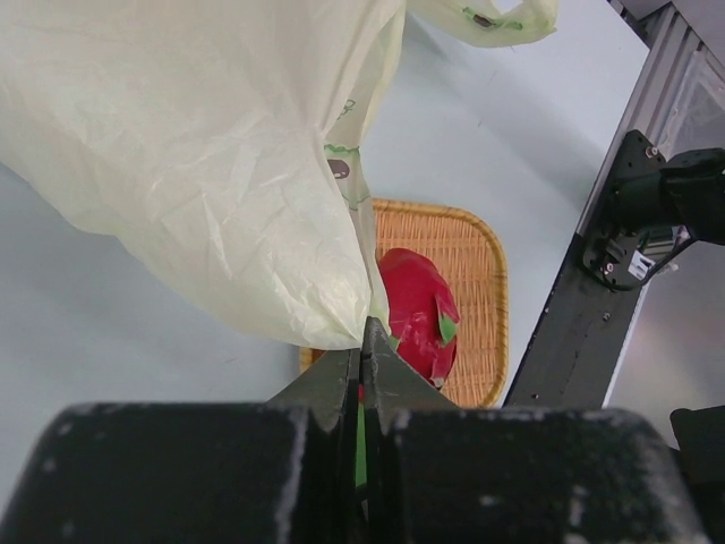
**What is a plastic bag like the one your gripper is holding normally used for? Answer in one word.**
Carrying

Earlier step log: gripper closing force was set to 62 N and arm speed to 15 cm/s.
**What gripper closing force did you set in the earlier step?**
I set the gripper closing force to 62 N.

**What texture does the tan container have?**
A woven, wicker-like texture

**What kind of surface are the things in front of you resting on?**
A plain, pale grey-white tabletop

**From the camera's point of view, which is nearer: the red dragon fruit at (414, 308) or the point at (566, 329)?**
The red dragon fruit.

